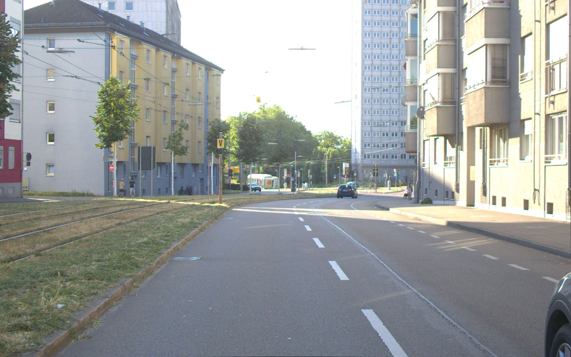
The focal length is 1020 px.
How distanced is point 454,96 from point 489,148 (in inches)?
229

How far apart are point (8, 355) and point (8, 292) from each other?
183 inches

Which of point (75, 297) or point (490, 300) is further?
point (490, 300)

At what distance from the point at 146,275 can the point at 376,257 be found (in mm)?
5794

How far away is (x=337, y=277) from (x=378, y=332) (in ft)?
17.7

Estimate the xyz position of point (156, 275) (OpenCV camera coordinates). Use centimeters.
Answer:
(-182, 142, 1459)

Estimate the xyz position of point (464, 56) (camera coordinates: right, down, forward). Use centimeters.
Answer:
(806, -522, 4528)

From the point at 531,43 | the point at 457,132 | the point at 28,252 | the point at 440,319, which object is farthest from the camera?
the point at 457,132

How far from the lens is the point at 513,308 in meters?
11.5

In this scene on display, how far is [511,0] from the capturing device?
3505 cm

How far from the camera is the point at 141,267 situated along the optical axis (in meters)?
14.5

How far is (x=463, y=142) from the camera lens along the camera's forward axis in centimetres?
4631

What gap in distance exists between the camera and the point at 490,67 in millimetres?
35879

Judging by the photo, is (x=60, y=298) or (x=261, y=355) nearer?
(x=261, y=355)

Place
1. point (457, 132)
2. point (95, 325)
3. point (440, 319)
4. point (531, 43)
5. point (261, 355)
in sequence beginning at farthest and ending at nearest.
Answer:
point (457, 132) > point (531, 43) > point (440, 319) > point (95, 325) > point (261, 355)

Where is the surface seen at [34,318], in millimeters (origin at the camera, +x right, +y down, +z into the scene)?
(-2342, 1338, 9561)

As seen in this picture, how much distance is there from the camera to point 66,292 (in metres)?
11.9

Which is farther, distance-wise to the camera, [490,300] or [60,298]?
[490,300]

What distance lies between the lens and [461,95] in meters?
45.4

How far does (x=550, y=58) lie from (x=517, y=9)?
469cm

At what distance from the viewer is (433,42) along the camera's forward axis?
55674 mm

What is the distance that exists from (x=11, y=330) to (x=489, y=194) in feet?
108

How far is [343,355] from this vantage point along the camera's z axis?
8.47 meters
